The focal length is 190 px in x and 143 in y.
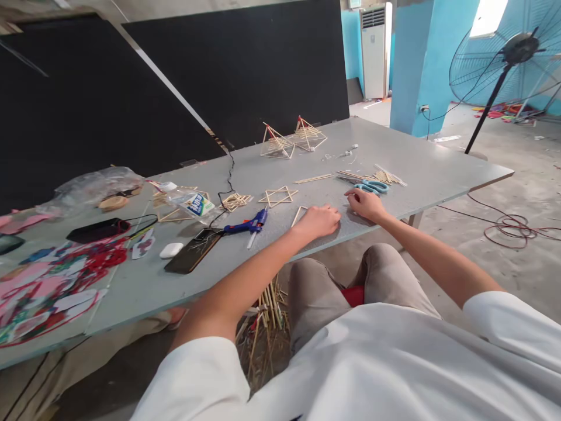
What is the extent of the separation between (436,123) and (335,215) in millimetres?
2656

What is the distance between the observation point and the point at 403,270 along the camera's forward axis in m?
0.54

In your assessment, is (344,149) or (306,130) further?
(306,130)

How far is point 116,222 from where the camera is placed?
83.9cm

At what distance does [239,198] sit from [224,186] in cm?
15.8

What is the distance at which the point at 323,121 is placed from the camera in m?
1.12

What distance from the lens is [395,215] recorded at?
437mm

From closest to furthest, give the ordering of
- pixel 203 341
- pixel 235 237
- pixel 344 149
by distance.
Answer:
1. pixel 203 341
2. pixel 235 237
3. pixel 344 149

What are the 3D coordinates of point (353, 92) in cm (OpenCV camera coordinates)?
(148.1, -326.2, 368.8)

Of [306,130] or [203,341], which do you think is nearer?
[203,341]

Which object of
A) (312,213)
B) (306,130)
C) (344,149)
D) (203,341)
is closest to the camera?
(203,341)

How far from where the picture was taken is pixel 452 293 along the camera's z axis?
0.24m

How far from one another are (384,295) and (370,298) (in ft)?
0.17

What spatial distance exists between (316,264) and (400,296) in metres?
0.33

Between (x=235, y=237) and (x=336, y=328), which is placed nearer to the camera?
(x=336, y=328)

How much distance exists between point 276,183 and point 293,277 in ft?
1.54

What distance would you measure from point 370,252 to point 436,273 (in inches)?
18.05

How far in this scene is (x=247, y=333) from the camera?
1.11 metres

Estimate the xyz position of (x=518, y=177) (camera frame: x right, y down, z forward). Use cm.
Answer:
(204.2, -39.0, 113.5)

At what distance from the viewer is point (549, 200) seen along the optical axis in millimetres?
934

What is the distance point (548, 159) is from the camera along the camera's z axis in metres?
1.14

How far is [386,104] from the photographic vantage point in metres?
3.18

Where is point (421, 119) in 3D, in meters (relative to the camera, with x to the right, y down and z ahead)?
(1.554, -1.382, 1.785)
